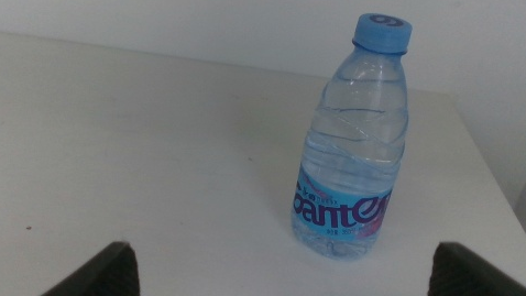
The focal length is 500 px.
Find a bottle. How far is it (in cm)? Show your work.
Pixel: (354, 140)
Endpoints: (310, 125), (402, 146)
Apparent size = √((402 − 310)² + (146 − 125)²) = 94 px
Real size ≈ 5.9 cm
Depth = focal length × real size / apparent size = 500 × 5.9 / 94 = 31.4 cm
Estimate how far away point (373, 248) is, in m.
0.366
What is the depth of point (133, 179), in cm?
40.1
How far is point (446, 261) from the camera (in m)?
0.108
